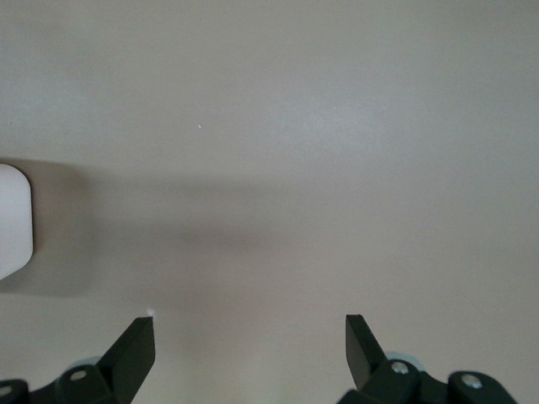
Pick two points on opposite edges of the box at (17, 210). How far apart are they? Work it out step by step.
True size ≈ 17.8 cm
Endpoints: (17, 168), (17, 270)
Size in the image = 270 - 168 = 102 px
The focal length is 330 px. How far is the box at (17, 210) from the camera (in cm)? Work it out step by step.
Distance = focal length × true size / size in the image = 330 × 17.8 / 102 = 57.6 cm
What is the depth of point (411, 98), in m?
0.55
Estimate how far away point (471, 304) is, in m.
0.60
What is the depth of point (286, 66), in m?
0.54
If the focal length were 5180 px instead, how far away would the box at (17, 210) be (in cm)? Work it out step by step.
Distance = focal length × true size / size in the image = 5180 × 17.8 / 102 = 904.0 cm
